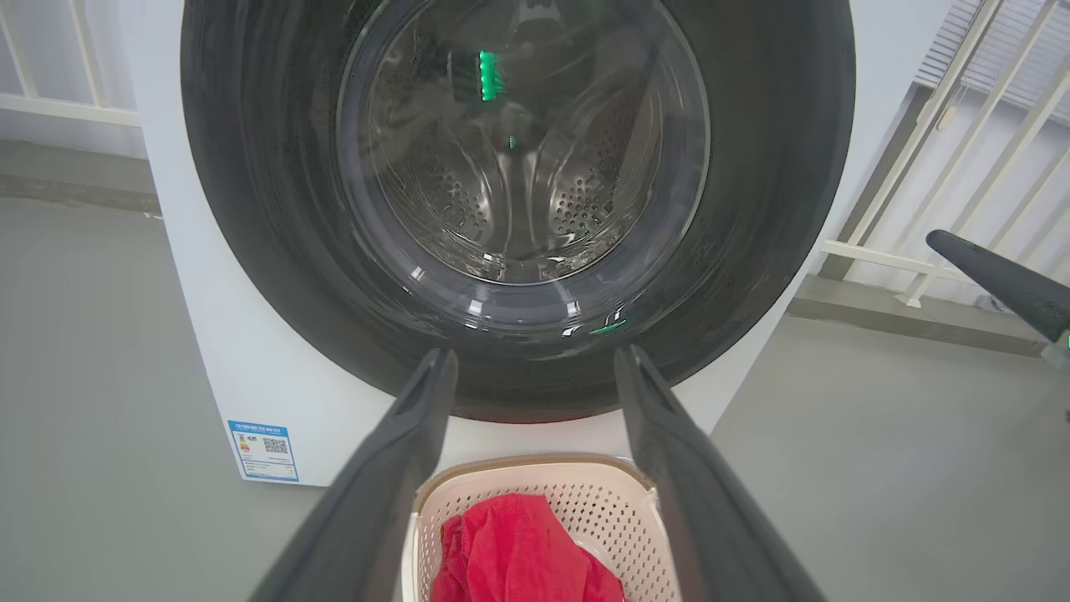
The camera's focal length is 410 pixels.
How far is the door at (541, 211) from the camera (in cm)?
31.6
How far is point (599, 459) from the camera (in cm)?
50.7
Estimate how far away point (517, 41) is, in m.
0.298
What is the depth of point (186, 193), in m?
0.321
